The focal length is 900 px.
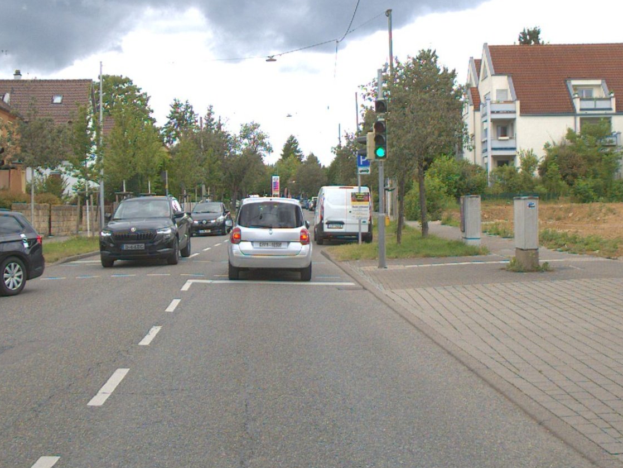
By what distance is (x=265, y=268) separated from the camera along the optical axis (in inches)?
663

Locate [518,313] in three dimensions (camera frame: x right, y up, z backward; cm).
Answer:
(281, -102, -1230)

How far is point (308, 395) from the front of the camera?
7.43 m

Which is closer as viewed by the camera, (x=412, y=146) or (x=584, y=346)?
(x=584, y=346)

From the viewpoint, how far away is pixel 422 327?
11545 mm

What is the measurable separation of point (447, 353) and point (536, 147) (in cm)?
6297

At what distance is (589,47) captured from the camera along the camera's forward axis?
7561 cm

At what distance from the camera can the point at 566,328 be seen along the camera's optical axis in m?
10.9

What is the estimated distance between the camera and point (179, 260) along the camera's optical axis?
21.8 metres

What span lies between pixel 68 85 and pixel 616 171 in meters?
40.7

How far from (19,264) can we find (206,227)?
79.7 ft

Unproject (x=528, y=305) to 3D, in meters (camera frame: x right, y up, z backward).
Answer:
(3.10, -0.97, -12.96)

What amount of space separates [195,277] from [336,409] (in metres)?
11.8

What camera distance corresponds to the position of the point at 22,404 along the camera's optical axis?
6944 mm

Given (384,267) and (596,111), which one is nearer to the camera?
(384,267)

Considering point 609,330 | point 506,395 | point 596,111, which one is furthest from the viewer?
point 596,111

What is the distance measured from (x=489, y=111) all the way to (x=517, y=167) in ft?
15.7

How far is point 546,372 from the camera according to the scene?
325 inches

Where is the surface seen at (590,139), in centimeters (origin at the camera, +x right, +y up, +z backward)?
(2009, 648, -6487)

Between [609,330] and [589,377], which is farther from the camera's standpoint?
[609,330]

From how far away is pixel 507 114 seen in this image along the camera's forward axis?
72.7 meters

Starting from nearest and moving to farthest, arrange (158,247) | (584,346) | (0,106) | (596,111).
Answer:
(584,346)
(158,247)
(0,106)
(596,111)

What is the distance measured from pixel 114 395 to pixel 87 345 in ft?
8.62
